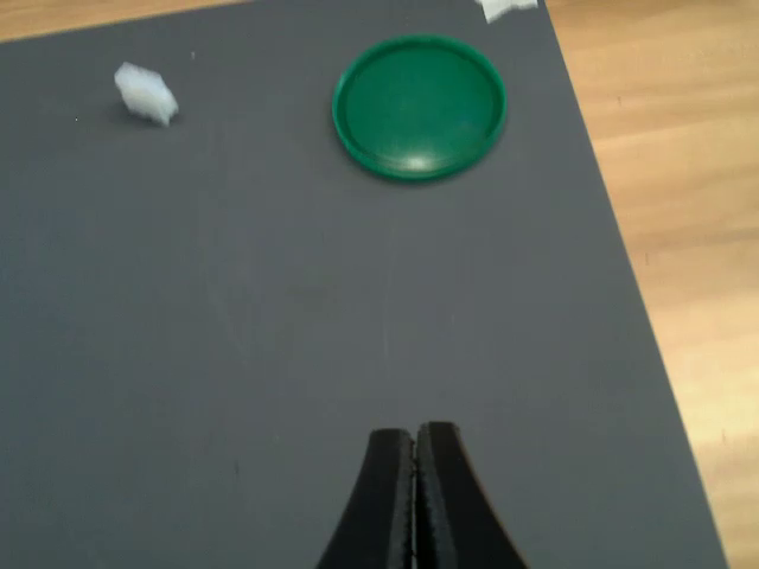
Not the length, the width: how wide is the round green lid? -> It measures about 8.8 centimeters.
How far is it from the round green lid at column 418, row 104 over to the small white terminal at column 146, row 93? -> approx 13.8 centimeters
How far is the small white terminal from where the picture was taken? -> It's about 36.6 centimeters away.
